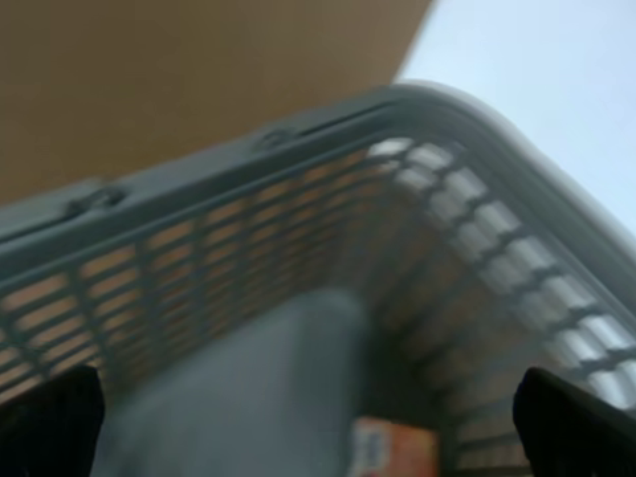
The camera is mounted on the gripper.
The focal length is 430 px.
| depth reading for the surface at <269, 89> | 43.5 centimeters |
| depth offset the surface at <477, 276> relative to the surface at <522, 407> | 25.9 centimeters |
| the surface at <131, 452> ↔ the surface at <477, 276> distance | 32.3 centimeters |
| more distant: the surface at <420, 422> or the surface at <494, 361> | the surface at <420, 422> |
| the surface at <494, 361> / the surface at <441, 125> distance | 20.5 centimeters |
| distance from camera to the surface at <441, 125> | 31.4 centimeters |
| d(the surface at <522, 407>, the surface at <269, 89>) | 40.1 centimeters |
